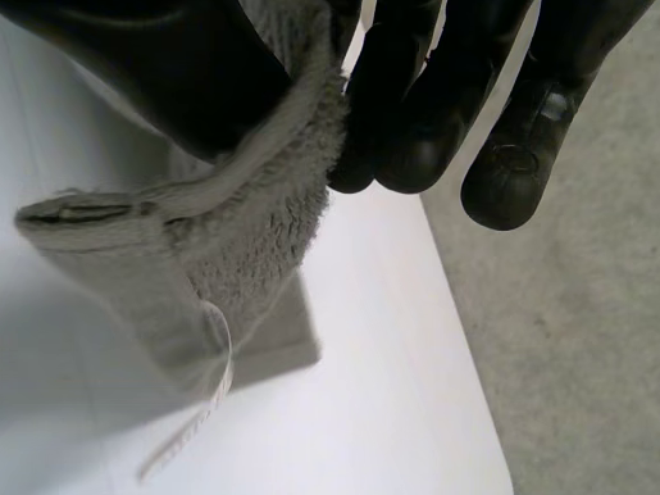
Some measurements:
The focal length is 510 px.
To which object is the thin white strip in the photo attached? The thin white strip is attached to the grey cloth.
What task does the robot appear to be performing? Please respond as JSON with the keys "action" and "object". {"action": "handling", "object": "grey cloth"}
Can you tell if the spot at (64, 307) is more than 6.1 inches away from the camera? Write 1 for yes and 0 for no. 1
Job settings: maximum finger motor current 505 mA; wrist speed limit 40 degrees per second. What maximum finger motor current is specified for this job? The maximum finger motor current specified for this job is 505 mA.
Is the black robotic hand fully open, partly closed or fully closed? Partly closed
